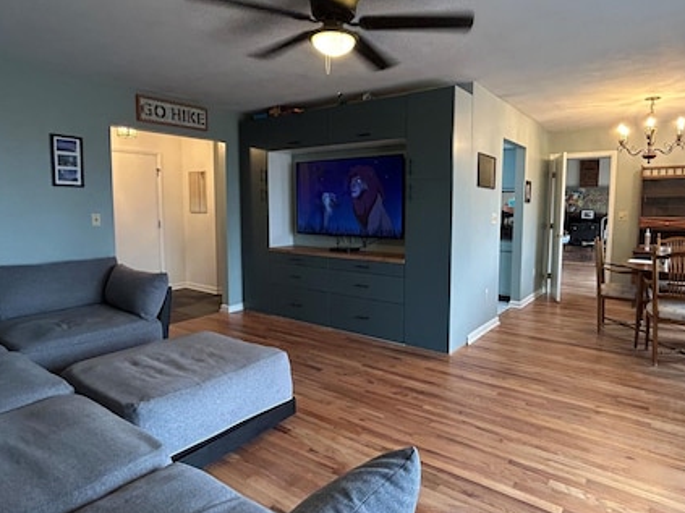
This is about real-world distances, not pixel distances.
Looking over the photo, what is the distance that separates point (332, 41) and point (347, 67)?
1.31 metres

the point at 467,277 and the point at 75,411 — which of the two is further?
the point at 467,277

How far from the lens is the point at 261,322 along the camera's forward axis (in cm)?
472

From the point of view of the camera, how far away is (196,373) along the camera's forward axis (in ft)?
7.24

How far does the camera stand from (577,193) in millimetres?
10575

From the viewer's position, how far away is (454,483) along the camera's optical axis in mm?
2004

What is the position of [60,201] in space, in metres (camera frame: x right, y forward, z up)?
(-2.32, 3.72, 0.46)

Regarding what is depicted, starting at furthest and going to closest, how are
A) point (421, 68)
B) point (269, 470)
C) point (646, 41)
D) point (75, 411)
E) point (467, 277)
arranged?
point (467, 277) → point (421, 68) → point (646, 41) → point (269, 470) → point (75, 411)

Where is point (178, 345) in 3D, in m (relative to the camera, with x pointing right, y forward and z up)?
(-0.93, 2.57, -0.51)

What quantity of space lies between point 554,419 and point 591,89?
291cm

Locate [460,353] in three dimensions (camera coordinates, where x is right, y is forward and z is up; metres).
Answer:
(1.05, 3.68, -0.85)

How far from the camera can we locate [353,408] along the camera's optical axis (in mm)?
2742

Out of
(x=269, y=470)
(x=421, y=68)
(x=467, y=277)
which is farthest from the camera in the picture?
(x=467, y=277)

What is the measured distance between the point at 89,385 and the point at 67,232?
217 centimetres

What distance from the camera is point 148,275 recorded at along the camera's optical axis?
11.2 ft

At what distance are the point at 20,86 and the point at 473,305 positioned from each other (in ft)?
13.6

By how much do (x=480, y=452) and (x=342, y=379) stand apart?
1.20 m

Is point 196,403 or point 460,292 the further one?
point 460,292

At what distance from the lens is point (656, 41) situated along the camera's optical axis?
2.52 metres

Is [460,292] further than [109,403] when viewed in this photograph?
Yes

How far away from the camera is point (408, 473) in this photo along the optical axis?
0.84m

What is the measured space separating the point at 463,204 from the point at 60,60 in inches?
132

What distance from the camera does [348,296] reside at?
422cm
